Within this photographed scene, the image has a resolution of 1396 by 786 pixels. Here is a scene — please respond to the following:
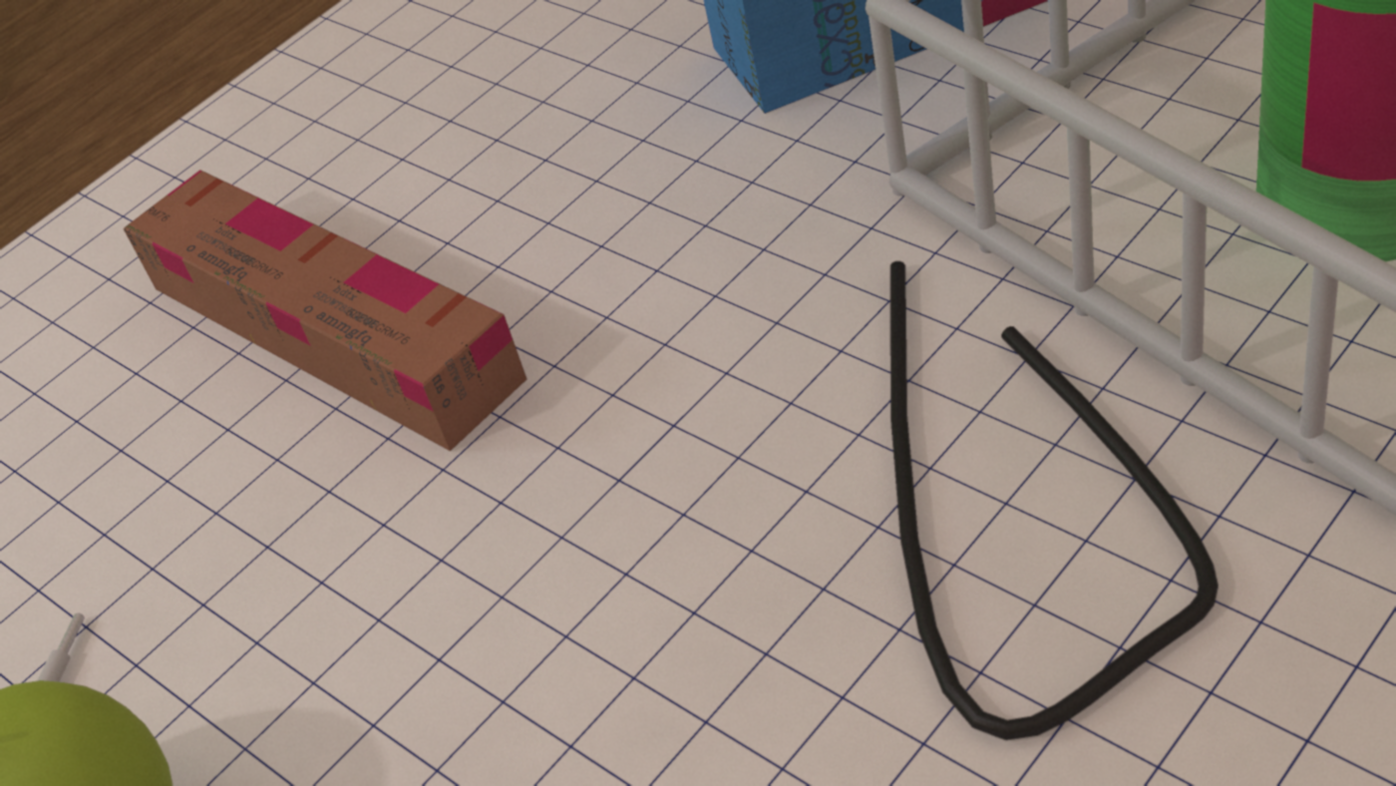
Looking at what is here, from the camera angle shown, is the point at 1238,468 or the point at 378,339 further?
the point at 378,339

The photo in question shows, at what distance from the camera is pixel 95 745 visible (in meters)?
0.54

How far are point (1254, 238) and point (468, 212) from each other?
333 millimetres

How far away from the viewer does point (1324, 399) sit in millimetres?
586

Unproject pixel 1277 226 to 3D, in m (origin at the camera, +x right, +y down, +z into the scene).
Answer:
(0.179, -0.051, 0.551)

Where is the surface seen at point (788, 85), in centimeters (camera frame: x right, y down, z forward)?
(4.0, -13.7, 79.4)

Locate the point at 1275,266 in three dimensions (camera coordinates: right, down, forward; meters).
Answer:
(0.219, -0.048, 0.675)

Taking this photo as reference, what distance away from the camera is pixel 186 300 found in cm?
77.2

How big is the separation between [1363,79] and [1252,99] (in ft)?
0.45

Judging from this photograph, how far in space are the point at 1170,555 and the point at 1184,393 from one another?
0.07 metres

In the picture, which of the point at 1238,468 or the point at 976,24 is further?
the point at 976,24

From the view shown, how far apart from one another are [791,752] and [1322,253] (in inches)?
8.85

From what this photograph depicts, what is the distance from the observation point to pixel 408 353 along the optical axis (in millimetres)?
674

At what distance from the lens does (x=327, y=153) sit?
840mm

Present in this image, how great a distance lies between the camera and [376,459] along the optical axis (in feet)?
2.27

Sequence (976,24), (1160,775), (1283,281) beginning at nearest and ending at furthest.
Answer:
(1160,775), (1283,281), (976,24)

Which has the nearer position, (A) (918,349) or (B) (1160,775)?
(B) (1160,775)

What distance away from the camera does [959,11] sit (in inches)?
31.64

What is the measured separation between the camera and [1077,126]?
60.7 centimetres

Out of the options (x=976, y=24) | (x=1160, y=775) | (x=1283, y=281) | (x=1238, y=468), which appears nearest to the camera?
(x=1160, y=775)

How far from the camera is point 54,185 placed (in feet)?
7.36

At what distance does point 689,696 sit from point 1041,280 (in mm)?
218

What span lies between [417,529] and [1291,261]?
34.5cm
